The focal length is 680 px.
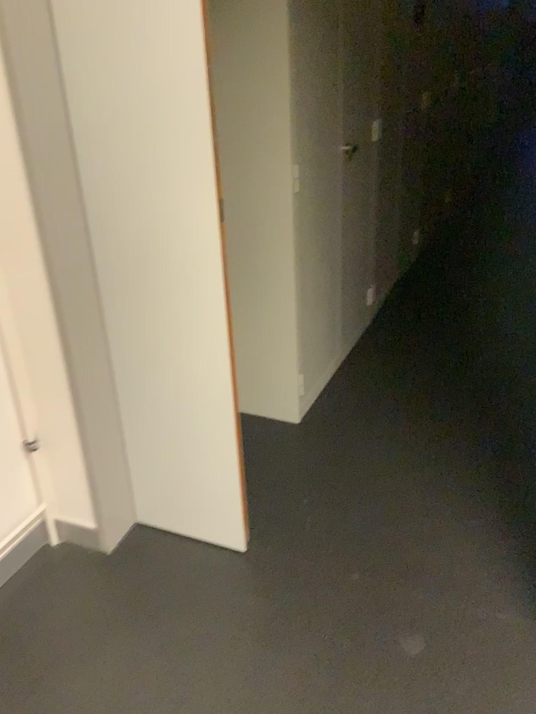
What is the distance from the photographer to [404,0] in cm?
333

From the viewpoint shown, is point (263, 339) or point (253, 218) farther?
point (263, 339)

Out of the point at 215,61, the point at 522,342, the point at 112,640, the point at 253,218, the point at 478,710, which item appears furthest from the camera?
the point at 522,342

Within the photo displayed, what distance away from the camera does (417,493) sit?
2.28 m

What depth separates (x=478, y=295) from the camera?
3747 mm

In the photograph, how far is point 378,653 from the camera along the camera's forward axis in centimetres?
173

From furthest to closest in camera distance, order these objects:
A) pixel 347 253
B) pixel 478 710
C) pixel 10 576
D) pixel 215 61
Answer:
pixel 347 253 → pixel 215 61 → pixel 10 576 → pixel 478 710

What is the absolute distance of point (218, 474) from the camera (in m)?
1.97

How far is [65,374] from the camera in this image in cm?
183

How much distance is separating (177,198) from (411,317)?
215cm

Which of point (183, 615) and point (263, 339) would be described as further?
point (263, 339)

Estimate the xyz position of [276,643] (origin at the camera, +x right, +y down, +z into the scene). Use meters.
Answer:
(0.02, 0.73, 1.77)

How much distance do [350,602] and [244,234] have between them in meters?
1.26

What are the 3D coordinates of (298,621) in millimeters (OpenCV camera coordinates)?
(81, 698, 1828)

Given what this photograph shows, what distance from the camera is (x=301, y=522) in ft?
7.12

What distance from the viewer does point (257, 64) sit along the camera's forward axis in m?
2.11

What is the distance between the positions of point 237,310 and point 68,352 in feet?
2.93

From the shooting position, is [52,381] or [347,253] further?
[347,253]

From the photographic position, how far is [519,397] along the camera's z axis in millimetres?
2775

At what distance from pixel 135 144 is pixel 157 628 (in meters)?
1.25

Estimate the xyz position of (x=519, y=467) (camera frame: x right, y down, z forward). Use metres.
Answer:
(0.86, 0.38, 2.37)

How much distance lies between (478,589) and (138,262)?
4.17 feet

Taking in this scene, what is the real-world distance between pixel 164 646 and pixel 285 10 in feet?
6.06
